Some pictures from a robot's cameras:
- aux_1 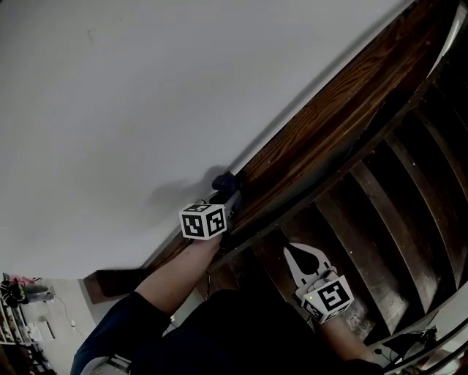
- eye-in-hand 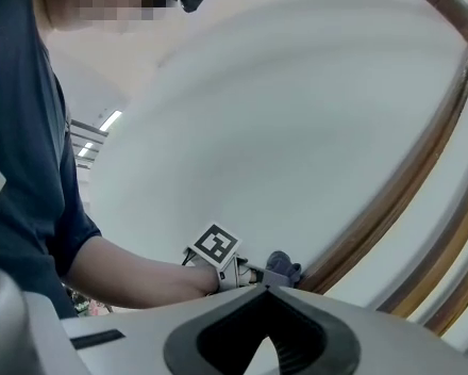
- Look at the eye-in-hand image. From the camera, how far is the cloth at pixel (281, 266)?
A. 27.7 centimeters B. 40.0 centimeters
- A
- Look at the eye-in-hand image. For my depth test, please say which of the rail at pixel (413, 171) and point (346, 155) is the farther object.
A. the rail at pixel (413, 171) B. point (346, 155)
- B
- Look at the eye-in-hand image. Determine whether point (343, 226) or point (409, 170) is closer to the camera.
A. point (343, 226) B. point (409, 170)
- B
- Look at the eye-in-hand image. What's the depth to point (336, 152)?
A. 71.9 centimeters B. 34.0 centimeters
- B
